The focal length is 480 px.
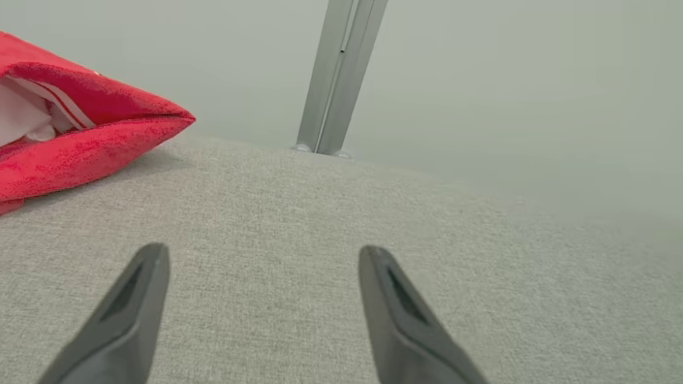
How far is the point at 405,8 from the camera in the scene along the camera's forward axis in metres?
0.676

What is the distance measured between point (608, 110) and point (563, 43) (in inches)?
5.41

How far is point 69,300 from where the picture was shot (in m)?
0.203

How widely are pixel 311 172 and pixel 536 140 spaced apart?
1.713 feet

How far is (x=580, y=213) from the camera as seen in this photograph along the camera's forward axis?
440 millimetres

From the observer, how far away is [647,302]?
342 mm

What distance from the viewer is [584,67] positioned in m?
0.753

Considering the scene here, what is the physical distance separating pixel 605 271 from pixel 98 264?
337mm

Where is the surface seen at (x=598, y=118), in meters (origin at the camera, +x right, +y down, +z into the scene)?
(0.376, -0.107, 0.798)

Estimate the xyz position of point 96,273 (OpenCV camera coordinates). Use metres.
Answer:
(-0.124, 0.041, 0.221)

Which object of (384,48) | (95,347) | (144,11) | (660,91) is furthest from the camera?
(660,91)

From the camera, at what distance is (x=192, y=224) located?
27.7 centimetres

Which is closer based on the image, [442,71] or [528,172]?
[442,71]

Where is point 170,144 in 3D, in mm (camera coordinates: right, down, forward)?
(-139, -40, 372)

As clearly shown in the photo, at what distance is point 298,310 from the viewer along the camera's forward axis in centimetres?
24.1

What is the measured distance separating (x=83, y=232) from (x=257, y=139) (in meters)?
0.501

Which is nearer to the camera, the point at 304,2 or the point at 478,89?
the point at 304,2

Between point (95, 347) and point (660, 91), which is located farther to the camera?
point (660, 91)

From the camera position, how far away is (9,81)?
0.254m

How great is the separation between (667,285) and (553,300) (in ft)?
0.382

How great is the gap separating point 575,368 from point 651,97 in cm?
66.1

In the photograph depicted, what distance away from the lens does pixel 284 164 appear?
1.292 ft

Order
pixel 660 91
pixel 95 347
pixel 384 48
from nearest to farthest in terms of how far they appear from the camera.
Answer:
pixel 95 347 → pixel 384 48 → pixel 660 91
